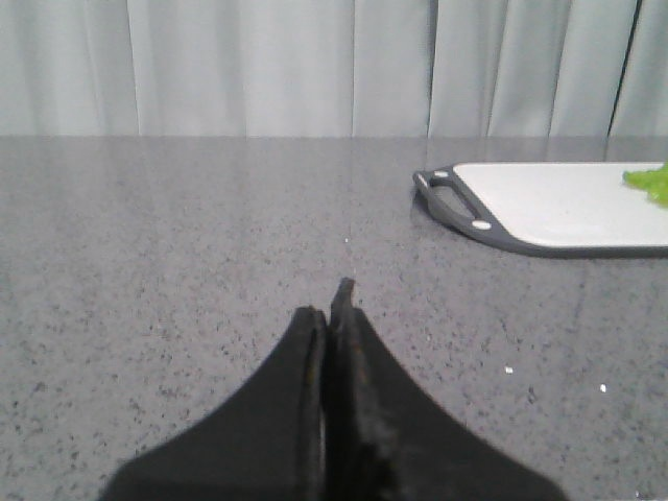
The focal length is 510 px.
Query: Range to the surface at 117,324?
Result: 11.6 inches, roughly.
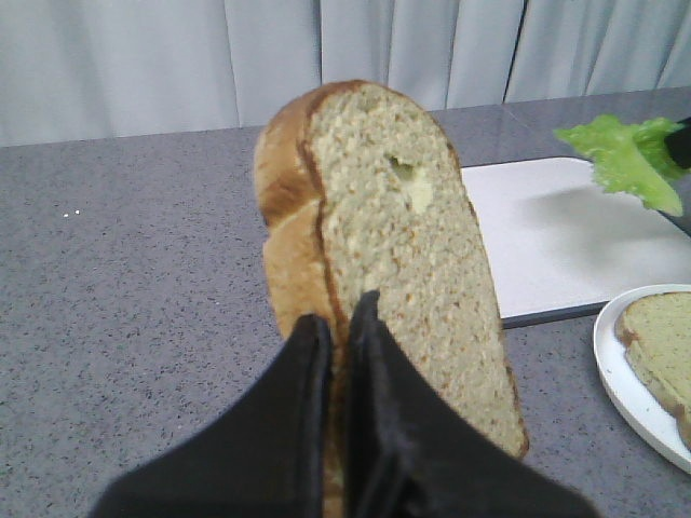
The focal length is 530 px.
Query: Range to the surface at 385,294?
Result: 5.4 inches, roughly.
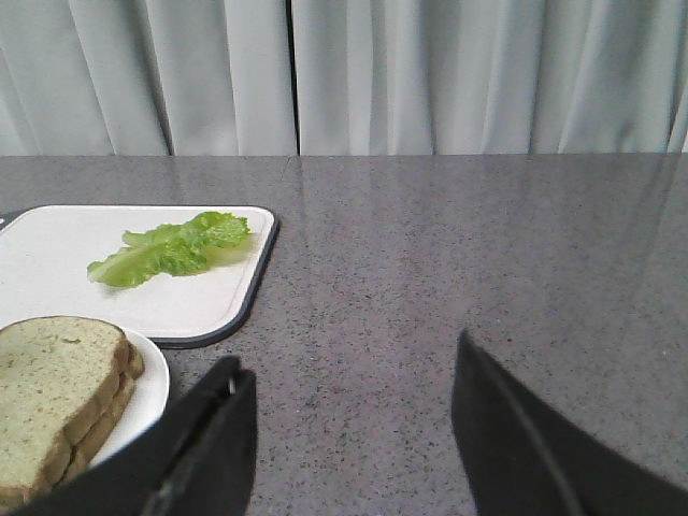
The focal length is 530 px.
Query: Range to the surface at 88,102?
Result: 30.4 inches, roughly.
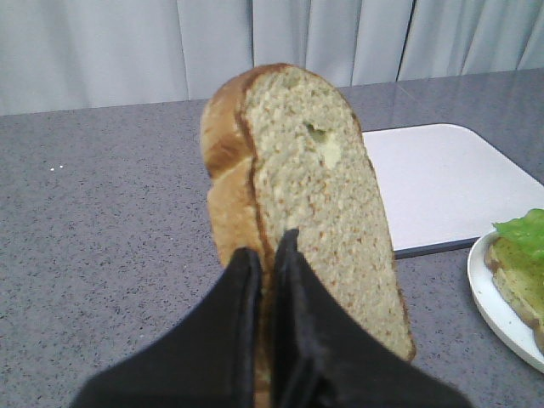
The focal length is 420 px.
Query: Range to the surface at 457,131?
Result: 24.5 inches, roughly.
